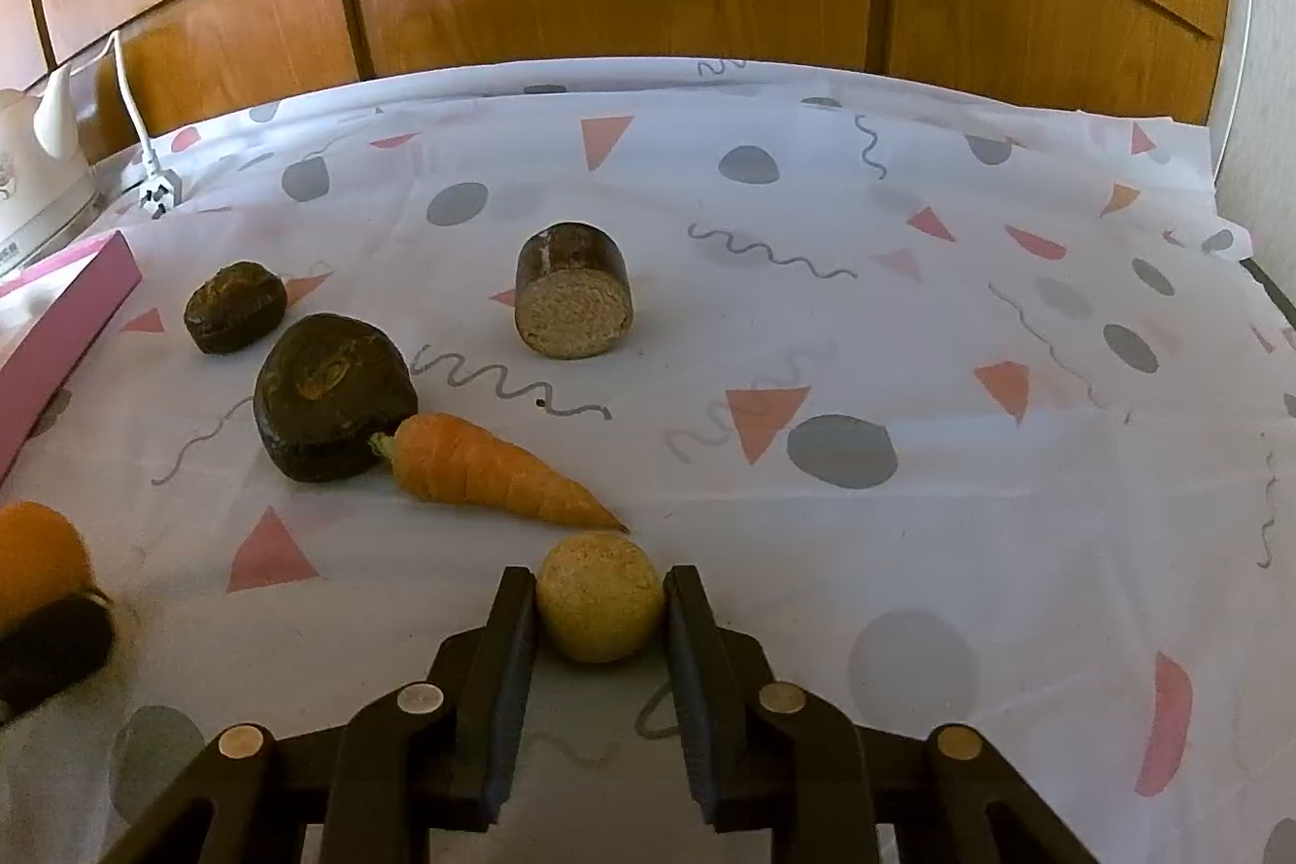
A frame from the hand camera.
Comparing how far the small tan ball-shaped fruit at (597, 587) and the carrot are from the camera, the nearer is the small tan ball-shaped fruit.
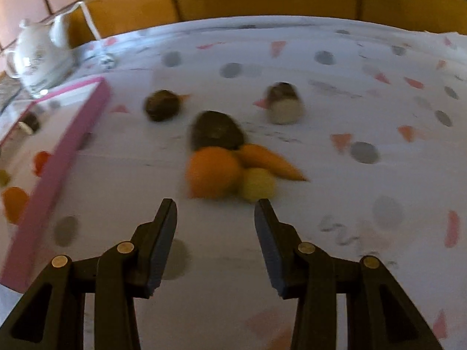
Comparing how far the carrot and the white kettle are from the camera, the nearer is the carrot.
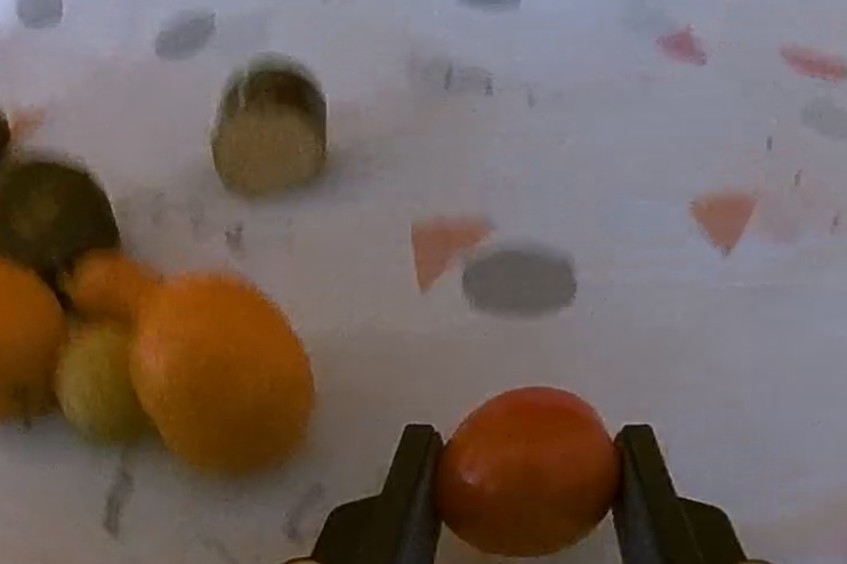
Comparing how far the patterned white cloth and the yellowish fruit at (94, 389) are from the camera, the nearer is the yellowish fruit.
